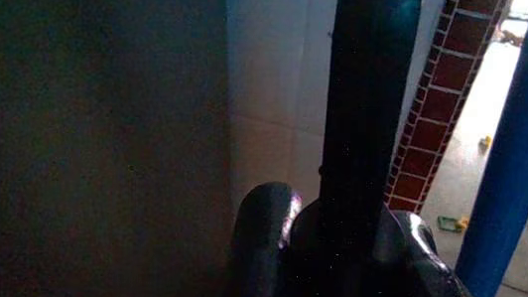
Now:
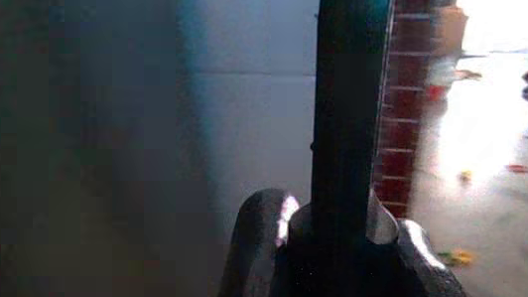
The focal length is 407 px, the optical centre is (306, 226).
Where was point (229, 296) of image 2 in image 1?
on the gripper
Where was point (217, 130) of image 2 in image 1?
[247, 22]
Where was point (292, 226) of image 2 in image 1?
on the gripper
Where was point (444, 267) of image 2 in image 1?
on the gripper
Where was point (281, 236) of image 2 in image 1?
moved
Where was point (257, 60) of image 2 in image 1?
out of view
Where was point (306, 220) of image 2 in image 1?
on the gripper
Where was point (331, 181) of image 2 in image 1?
on the gripper
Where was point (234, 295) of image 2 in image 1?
on the gripper
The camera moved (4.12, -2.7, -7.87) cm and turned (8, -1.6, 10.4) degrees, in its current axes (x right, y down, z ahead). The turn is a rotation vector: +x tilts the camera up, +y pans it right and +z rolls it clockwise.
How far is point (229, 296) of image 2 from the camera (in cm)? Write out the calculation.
Match in image 1: it moves with the camera, so can't triangulate
Depth by eye ≈ 6.7 cm
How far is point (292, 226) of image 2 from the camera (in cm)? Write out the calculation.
Match in image 1: it moves with the camera, so can't triangulate
Depth by eye ≈ 8.5 cm
